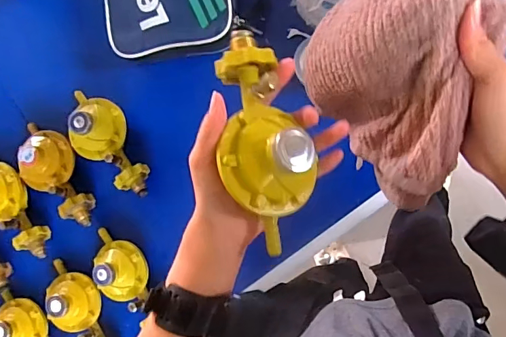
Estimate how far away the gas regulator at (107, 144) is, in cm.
59.1
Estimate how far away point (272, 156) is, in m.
0.303
